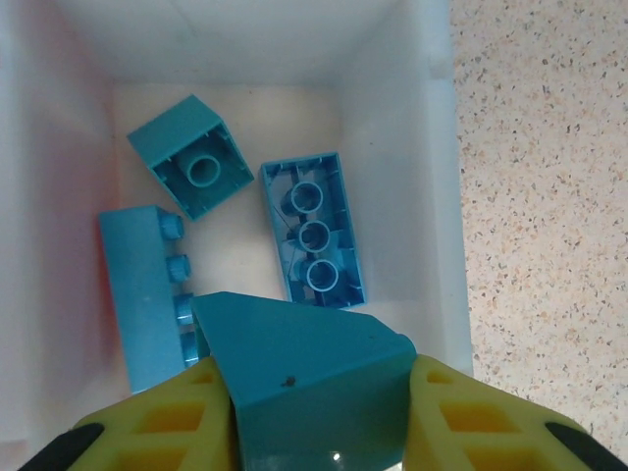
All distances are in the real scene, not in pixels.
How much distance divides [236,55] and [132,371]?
117 mm

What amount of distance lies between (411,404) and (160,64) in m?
0.141

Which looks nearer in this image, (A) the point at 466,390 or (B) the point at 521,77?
(A) the point at 466,390

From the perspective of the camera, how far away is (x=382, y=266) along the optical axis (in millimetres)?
142

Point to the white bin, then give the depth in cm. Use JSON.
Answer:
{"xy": [432, 148], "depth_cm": 10.9}

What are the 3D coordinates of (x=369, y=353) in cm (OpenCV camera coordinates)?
(1.0, 2.2, 7.3)

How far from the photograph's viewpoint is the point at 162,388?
0.074 meters

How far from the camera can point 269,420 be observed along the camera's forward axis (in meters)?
0.067

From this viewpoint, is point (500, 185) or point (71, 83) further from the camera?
point (500, 185)

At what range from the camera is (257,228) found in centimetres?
17.3

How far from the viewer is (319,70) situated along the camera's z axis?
157 mm

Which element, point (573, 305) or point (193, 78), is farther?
point (573, 305)

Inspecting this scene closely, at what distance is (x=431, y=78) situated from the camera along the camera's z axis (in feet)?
0.357

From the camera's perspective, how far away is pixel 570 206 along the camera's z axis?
213mm

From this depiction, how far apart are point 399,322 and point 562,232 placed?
0.455 feet

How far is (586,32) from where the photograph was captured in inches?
8.55

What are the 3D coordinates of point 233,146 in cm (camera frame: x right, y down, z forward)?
(-3.1, -3.5, 14.6)

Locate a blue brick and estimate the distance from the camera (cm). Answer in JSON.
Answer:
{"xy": [304, 373], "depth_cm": 6.9}

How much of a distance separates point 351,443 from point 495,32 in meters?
0.218
